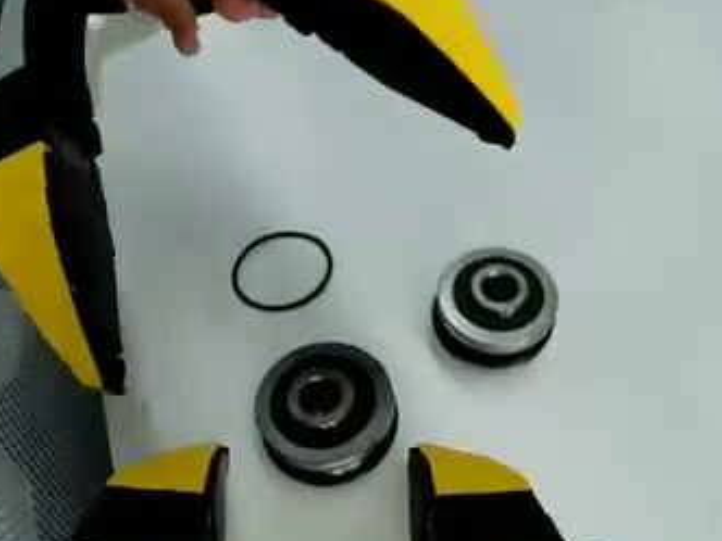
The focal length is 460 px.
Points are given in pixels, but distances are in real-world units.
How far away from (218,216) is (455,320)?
13.2 centimetres

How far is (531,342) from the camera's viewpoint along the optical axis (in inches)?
5.41

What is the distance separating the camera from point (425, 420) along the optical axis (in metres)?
0.142

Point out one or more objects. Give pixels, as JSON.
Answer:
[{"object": "loose rubber ring", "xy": [283, 272]}]

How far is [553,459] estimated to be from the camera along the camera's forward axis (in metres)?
0.126

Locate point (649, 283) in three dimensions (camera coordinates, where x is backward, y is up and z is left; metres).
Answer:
(-0.162, -0.008, -0.118)

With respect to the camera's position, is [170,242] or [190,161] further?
[190,161]

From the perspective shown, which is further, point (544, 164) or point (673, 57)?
point (673, 57)

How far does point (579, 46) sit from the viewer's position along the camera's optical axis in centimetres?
31.2

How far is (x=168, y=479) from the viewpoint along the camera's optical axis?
90mm

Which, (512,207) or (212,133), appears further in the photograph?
(212,133)

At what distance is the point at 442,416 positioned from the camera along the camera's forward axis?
0.141 meters

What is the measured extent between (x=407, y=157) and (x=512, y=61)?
14.4 centimetres

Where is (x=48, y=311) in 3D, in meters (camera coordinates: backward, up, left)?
(-0.069, -0.009, 0.056)

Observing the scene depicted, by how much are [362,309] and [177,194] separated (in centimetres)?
13.1

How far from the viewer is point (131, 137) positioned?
0.291 meters

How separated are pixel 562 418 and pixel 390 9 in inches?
5.06

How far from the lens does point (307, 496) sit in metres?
0.128
